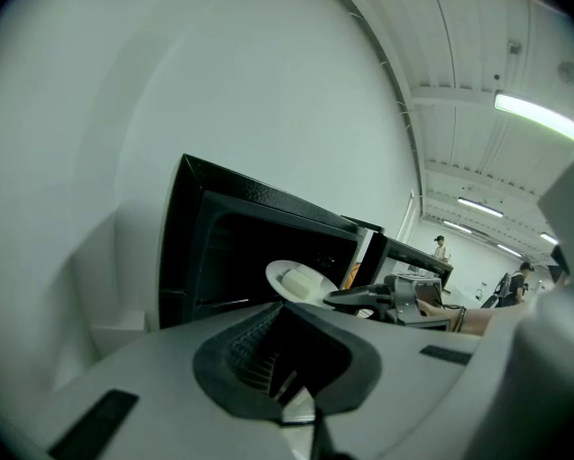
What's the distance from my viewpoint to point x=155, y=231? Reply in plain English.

Somewhere near 45.3cm.

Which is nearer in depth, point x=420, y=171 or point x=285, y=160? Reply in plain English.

Point x=285, y=160, by the look of it.

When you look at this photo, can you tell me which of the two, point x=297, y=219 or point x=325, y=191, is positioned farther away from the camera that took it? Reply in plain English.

Point x=325, y=191 is more distant.

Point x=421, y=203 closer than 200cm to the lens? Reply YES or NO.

NO.

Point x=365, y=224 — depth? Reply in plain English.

It's roughly 32.3cm from the lens.

